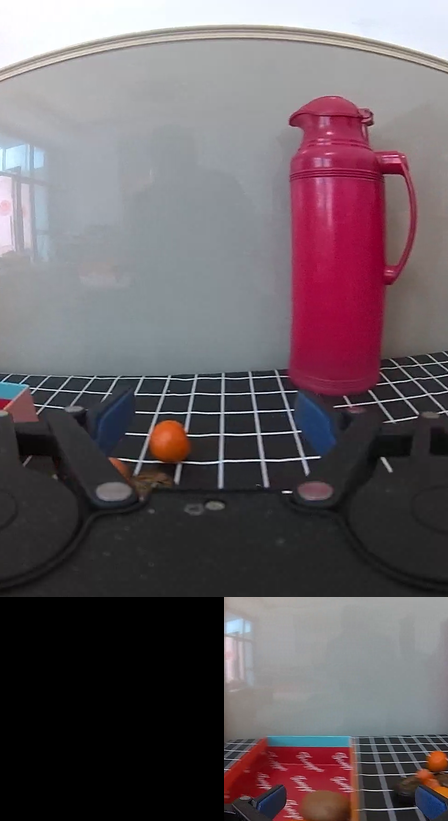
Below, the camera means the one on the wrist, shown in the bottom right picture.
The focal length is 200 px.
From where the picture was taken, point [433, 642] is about 20.1 inches away.
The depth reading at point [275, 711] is 22.5 inches.
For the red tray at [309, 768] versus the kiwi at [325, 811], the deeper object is the red tray.
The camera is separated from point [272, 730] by 23.0 inches.
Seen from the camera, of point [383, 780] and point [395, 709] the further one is point [395, 709].
